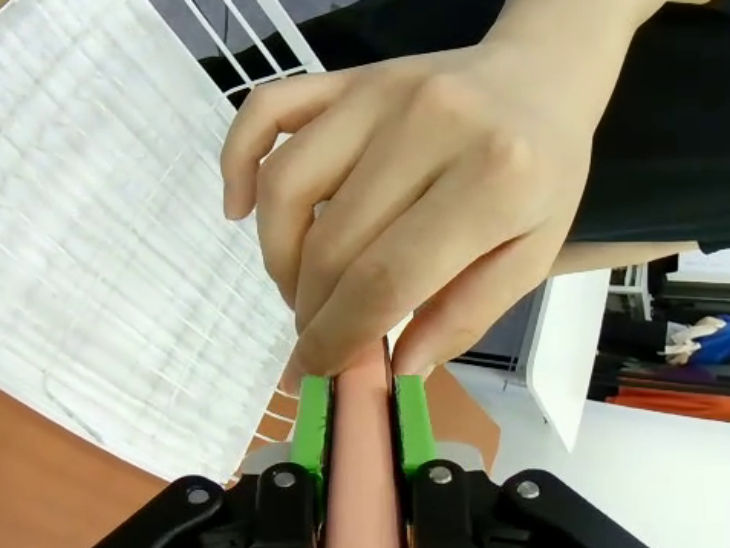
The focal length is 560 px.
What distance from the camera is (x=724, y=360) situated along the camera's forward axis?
3092 millimetres

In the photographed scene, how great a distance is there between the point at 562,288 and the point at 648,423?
693 mm

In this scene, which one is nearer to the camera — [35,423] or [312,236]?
[312,236]

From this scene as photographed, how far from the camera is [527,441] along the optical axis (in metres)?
1.824

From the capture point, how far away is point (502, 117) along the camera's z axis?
0.151 meters

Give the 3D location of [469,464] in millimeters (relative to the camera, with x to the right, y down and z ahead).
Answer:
(22, 41, 113)

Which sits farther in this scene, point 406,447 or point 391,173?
point 391,173

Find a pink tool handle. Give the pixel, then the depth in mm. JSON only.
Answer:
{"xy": [361, 498], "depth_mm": 105}

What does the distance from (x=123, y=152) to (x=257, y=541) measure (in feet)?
1.332

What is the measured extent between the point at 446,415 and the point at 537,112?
798 millimetres

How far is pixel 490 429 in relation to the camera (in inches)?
42.25

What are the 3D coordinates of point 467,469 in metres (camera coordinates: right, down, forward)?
(0.022, 0.041, 0.112)

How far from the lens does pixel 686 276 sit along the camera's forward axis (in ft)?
15.352

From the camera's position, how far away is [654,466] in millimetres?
1572

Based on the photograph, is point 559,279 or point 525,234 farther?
point 559,279

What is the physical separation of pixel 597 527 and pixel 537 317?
4.162 feet

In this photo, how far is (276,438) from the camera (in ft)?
1.904

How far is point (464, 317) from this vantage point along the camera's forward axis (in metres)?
0.170
